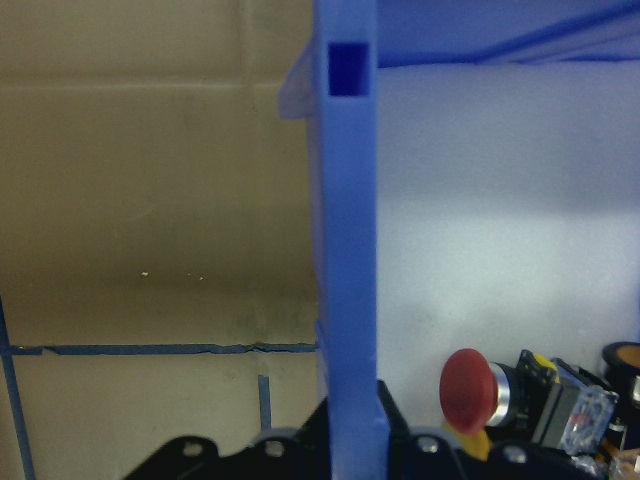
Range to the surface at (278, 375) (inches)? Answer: 17.1in.
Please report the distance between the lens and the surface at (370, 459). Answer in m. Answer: 0.119m.
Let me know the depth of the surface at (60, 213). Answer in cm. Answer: 39.9cm.
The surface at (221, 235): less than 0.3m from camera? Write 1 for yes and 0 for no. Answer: 0
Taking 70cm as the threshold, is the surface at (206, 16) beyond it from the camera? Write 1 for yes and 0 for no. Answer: 0
